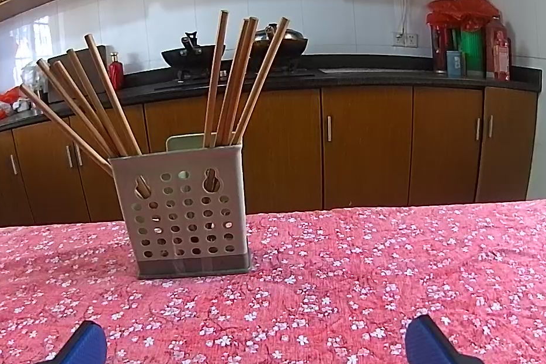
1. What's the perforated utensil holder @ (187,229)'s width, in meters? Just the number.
0.125
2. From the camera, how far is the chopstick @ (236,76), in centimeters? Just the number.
28.4
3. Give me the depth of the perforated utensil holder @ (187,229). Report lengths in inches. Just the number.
14.4
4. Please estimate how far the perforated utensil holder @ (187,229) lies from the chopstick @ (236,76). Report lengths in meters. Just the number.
0.163
